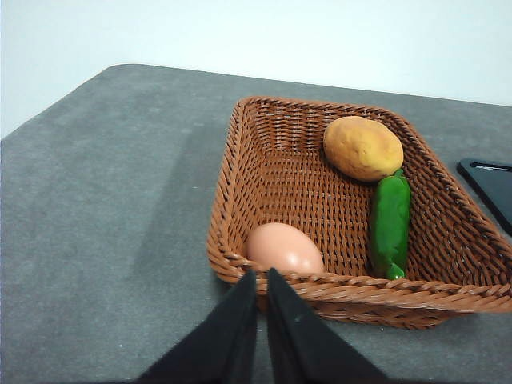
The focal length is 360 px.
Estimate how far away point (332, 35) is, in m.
0.67
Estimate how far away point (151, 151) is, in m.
0.43
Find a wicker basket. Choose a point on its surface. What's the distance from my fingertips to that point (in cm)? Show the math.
Where the fingertips would meet: pixel (264, 279), depth ≈ 12.3 cm
Wicker basket: pixel (276, 178), depth ≈ 38.4 cm
Forward = object depth − fingertip depth = 38.4 − 12.3 = 26.1 cm
Right of the fingertips ≈ 1.4 cm
Down from the fingertips ≈ -4.5 cm
Straight-line distance = √(forward² + right² + down²) = √(26.1² + 1.4² + (-4.5)²) = 26.5 cm
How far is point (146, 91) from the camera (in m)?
0.60
